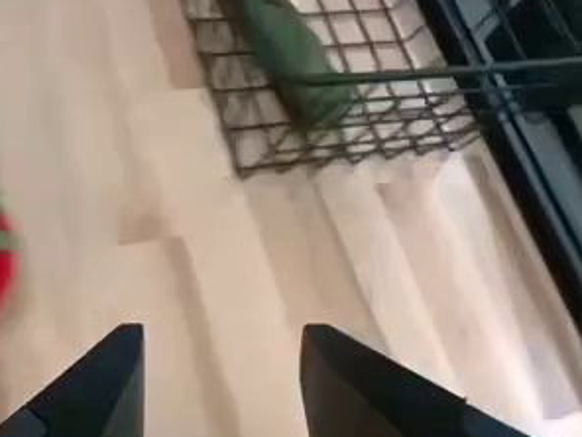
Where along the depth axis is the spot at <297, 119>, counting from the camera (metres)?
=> About 0.412 m
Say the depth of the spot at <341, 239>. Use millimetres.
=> About 393 mm
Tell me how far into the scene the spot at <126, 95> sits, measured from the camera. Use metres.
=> About 0.383 m
